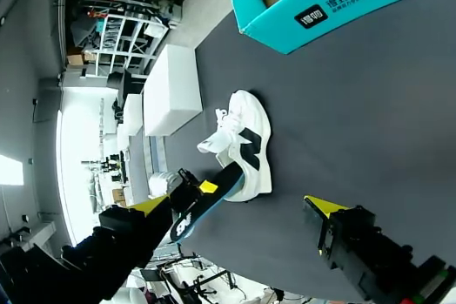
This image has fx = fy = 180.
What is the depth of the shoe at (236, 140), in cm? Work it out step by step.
Physical size ~ 24.5 cm
Opposite edges: (220, 110), (265, 192)
Size in the image = sqrt((265 - 220)**2 + (192 - 110)**2) = 94 px
Distance from the camera = focal length * physical size / size in the image = 180 * 24.5 / 94 = 46.9 cm
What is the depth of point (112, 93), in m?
4.01
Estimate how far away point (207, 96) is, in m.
0.68
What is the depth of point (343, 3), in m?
0.23
